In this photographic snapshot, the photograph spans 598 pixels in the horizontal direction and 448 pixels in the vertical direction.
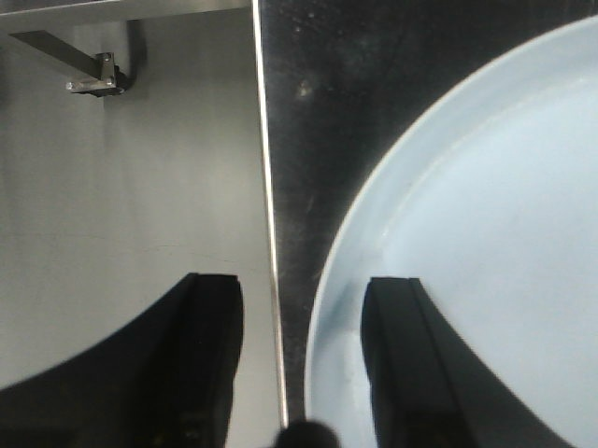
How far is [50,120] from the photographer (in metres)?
1.026

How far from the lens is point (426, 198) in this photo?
0.142 meters

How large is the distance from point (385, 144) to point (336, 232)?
29 millimetres

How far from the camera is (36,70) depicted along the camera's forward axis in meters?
1.036

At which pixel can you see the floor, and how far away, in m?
(139, 188), 0.990 m

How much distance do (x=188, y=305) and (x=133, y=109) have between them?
3.201 ft

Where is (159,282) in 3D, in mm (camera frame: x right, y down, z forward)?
(-272, 167, 977)

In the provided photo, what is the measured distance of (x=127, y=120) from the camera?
1.002 meters

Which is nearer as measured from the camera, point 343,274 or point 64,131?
point 343,274

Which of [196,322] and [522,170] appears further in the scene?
[522,170]

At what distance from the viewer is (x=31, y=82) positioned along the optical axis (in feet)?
3.405

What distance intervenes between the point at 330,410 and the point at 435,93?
0.097m

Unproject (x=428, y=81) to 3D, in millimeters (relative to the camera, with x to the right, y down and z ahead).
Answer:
(40, -35, 135)

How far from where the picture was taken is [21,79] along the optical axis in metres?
1.042

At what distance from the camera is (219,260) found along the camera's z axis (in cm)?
96.2

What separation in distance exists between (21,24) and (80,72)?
0.233 metres

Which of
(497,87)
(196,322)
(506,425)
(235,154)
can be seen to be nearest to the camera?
(506,425)

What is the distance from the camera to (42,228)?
101.8 cm
